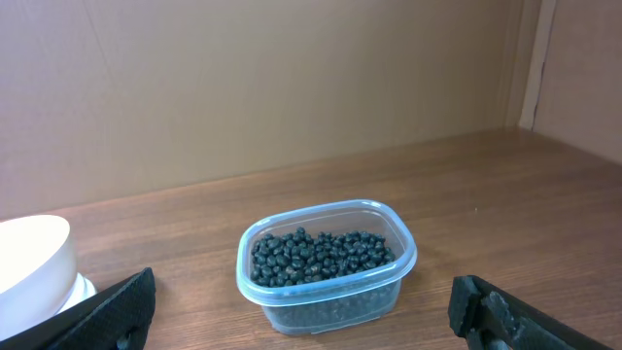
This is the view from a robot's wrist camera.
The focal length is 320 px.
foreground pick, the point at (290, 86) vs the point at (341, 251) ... The point at (341, 251)
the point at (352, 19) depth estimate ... 54 centimetres
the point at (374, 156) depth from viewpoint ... 63 centimetres
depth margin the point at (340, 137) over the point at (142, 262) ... 21 centimetres
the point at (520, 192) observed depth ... 44 centimetres
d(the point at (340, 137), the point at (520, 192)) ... 32 centimetres
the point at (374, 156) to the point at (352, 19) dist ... 25 centimetres
